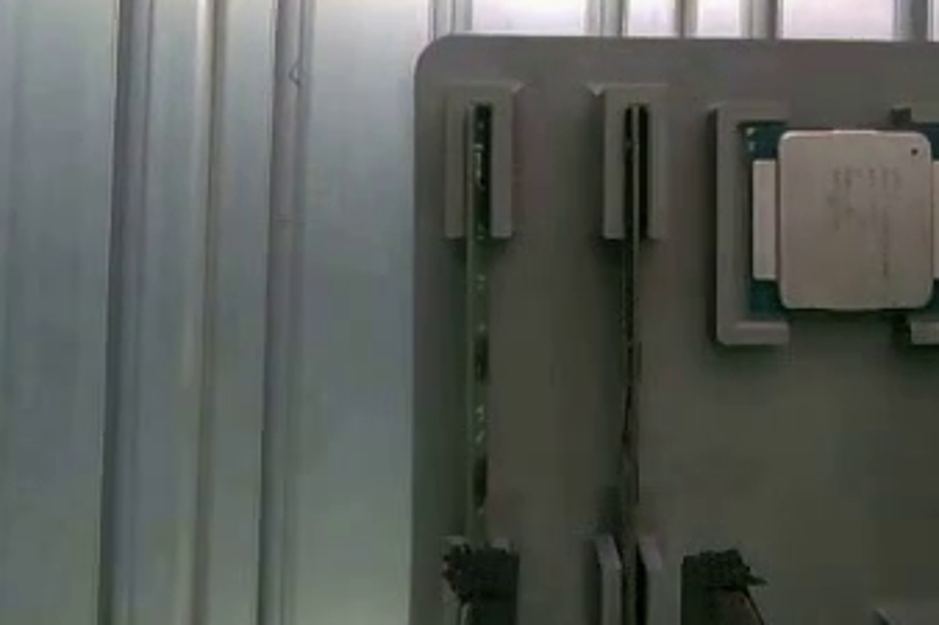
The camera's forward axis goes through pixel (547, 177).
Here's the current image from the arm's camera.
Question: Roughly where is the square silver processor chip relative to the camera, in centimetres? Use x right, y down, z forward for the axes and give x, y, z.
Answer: (7.4, 0.3, 26.1)

